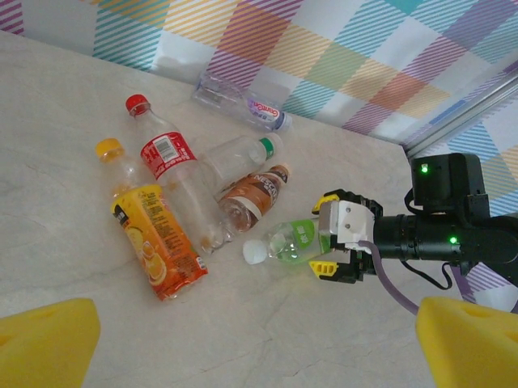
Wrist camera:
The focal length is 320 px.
If the arms must not cross, with one working from the image's left and the other from its right, which object goes to the right arm, the white cap at pixel 254,248 or the orange-capped bottle at pixel 170,260?
the white cap
In a left-right mirrored copy of the photo, which side of the white cap at pixel 254,248 is the orange-capped bottle at pixel 170,260 on, left or right?
right
